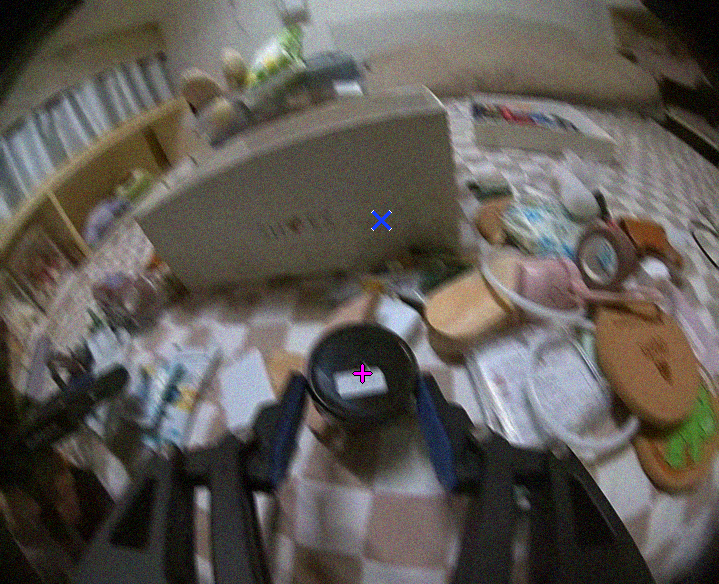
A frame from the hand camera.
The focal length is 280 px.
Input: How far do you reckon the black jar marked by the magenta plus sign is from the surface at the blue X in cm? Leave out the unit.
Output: 11.6
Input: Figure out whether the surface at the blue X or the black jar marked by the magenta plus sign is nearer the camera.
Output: black jar marked by the magenta plus sign
